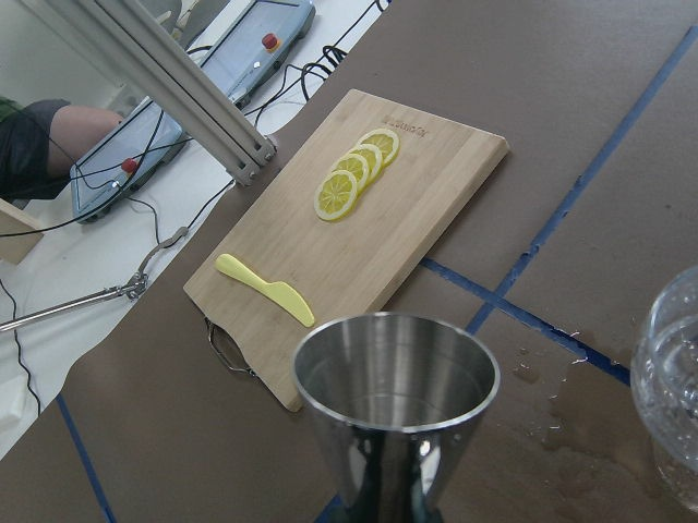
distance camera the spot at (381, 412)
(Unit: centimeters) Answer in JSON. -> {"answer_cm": 18.4}
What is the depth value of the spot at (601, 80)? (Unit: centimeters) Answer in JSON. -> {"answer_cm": 48.5}
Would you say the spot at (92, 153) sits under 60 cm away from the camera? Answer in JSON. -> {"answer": false}
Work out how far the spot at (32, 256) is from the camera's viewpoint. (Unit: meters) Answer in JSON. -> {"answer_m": 1.108}
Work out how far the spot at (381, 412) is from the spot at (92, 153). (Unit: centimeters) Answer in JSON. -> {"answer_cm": 115.5}
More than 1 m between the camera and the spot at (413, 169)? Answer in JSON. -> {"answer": false}
